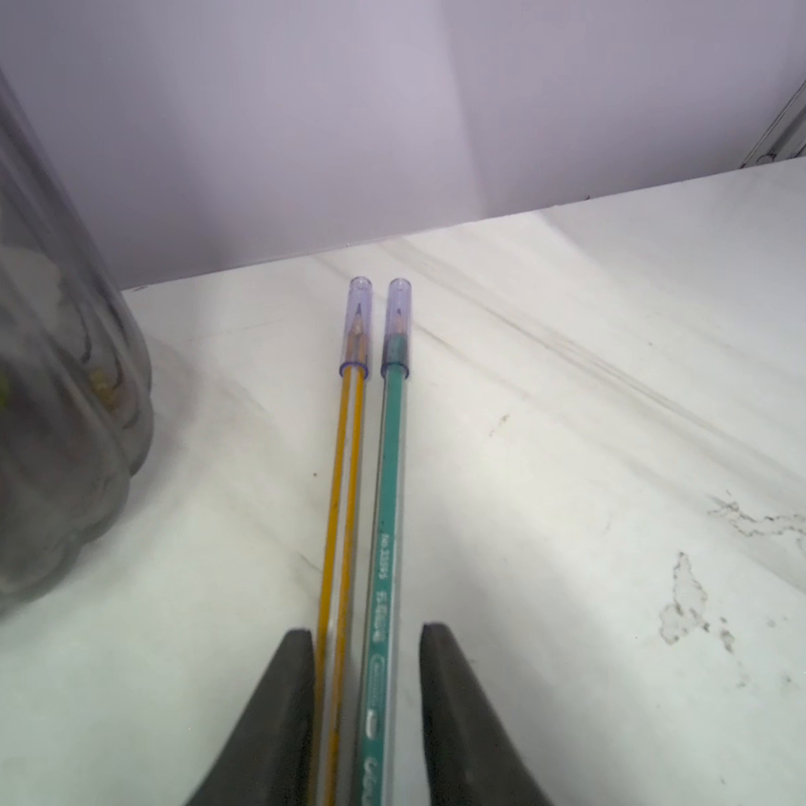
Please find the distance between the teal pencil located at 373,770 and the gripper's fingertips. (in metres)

0.025 m

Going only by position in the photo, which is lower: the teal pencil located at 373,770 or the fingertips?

the teal pencil located at 373,770

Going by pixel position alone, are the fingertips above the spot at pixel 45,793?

yes

